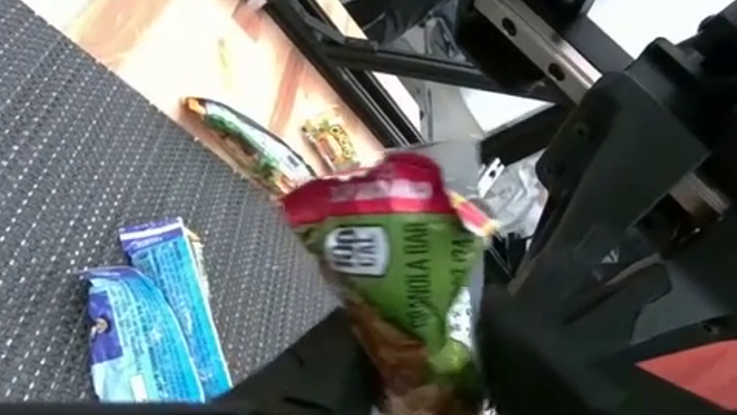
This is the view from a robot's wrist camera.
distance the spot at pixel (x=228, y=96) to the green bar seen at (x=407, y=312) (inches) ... 14.1
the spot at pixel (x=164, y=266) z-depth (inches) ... 10.2
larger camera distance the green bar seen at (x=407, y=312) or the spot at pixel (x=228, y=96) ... spot at pixel (x=228, y=96)
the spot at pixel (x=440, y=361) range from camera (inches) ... 3.0
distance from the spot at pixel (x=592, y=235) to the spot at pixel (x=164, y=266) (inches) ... 8.4
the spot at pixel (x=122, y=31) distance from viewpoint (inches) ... 13.0
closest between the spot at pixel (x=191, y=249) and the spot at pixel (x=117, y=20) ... spot at pixel (x=191, y=249)
